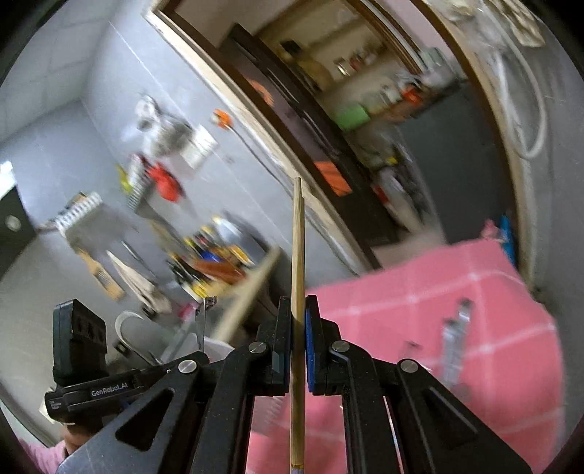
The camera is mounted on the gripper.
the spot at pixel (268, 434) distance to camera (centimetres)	26
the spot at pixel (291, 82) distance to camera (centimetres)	117
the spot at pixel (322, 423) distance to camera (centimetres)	24
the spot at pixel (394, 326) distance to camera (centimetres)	29
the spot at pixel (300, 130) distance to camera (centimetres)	134
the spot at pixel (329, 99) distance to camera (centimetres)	159
